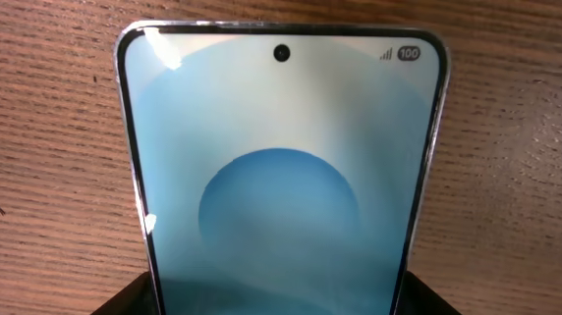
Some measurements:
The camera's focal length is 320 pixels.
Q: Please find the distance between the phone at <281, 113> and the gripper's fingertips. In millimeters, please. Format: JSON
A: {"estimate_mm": 56}
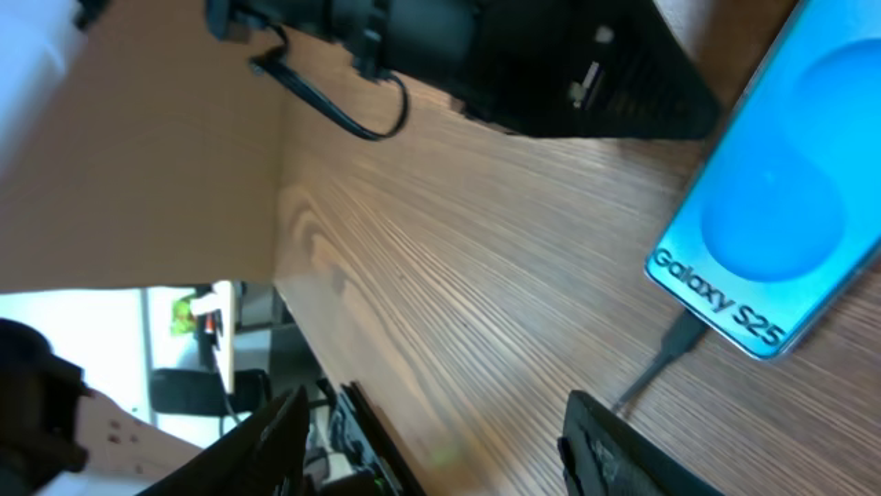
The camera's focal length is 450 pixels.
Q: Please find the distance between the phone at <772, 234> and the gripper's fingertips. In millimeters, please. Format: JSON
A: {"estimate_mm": 165}
